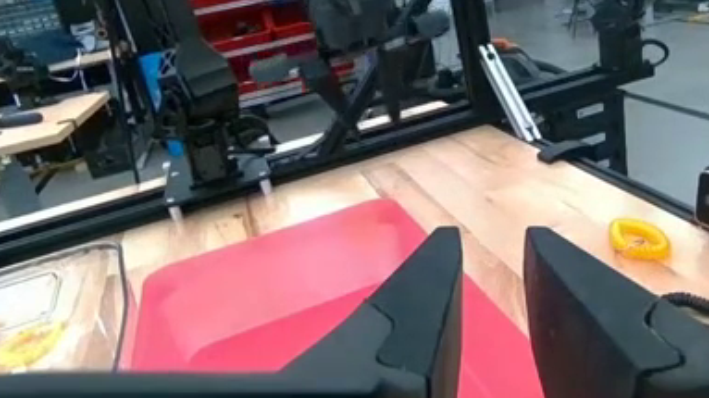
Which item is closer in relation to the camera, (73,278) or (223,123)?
(73,278)

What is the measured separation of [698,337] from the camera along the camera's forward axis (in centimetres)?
6.3

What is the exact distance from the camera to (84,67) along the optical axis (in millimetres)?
3624

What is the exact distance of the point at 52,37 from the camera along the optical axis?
383.7cm

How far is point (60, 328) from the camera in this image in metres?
0.570

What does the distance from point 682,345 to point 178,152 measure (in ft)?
2.722

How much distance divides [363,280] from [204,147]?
1.131 ft

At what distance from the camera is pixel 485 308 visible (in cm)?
31.8

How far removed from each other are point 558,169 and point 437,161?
6.33 inches

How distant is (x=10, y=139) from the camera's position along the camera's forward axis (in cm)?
206.9

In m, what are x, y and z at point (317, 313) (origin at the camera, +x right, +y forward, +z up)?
(-0.026, 0.479, -0.088)

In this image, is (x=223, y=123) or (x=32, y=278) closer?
(x=32, y=278)

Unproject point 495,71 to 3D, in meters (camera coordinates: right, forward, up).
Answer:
(0.187, 0.771, 0.169)

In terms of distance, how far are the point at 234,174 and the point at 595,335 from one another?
73.9cm

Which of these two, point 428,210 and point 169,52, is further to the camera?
point 169,52

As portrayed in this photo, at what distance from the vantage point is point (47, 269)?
2.291 ft

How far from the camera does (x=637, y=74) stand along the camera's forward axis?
84.9 centimetres

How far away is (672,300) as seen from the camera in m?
0.370

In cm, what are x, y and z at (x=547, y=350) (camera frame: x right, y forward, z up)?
(2.9, 8.9, -2.3)

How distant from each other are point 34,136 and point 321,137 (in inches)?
61.08

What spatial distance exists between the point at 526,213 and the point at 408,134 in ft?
0.988

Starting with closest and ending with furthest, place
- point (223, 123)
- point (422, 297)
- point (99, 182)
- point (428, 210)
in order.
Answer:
point (422, 297)
point (428, 210)
point (223, 123)
point (99, 182)

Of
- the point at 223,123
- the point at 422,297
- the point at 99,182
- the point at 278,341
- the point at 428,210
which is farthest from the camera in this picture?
the point at 99,182
